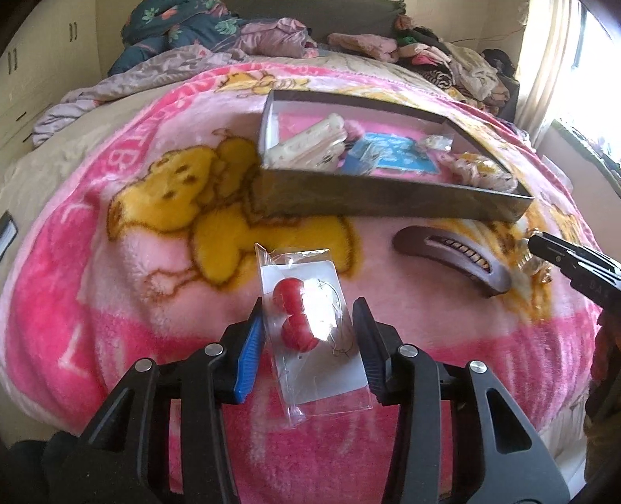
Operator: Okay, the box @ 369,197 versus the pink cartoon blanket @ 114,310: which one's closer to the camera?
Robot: pink cartoon blanket
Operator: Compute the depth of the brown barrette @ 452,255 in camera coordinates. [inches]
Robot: 6.1
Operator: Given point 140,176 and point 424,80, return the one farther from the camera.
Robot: point 424,80
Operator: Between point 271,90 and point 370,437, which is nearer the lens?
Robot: point 370,437
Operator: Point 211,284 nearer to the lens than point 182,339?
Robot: No
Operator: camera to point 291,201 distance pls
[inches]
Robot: 6.5
